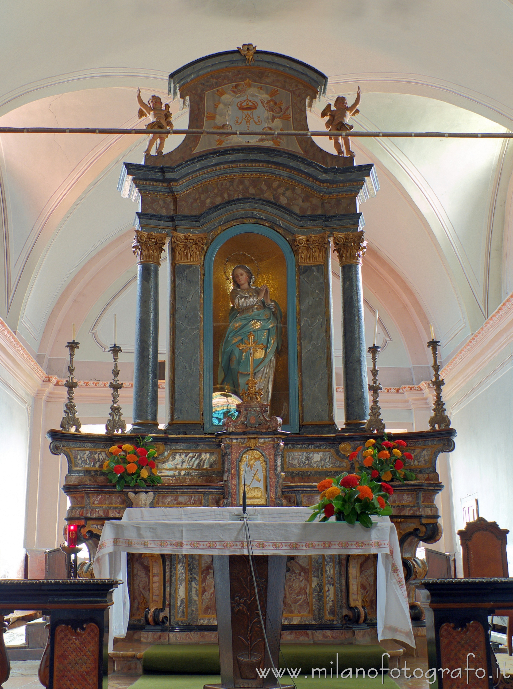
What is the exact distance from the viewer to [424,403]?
50.7 ft

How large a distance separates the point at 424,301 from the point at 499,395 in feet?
13.9

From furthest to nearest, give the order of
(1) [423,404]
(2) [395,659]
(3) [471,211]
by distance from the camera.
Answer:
1. (1) [423,404]
2. (3) [471,211]
3. (2) [395,659]

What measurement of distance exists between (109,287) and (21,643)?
8929 mm

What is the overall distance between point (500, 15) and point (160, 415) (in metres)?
9.30

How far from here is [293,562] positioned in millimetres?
6355

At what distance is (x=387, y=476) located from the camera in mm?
6922

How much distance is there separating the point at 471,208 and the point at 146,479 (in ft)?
28.2

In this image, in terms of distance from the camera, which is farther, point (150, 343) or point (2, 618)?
point (150, 343)

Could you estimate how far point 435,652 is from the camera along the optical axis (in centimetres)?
355

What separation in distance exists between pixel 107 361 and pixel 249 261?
24.6ft

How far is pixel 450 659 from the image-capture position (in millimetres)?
3520

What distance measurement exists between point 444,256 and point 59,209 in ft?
22.7

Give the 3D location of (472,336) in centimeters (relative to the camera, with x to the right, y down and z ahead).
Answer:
(355, -13, 1235)

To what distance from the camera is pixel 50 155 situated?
12.8 m

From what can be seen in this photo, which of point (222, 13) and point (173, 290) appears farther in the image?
point (222, 13)

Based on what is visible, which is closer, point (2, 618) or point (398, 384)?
point (2, 618)

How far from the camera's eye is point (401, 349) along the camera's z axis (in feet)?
52.1

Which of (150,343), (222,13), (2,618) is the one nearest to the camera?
(2,618)

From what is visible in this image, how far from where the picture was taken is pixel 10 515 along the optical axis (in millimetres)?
12812

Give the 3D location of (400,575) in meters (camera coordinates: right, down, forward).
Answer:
(0.91, 1.47, 4.79)

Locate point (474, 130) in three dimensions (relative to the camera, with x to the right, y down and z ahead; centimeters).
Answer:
(356, -350, 1228)

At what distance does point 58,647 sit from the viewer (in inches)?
141
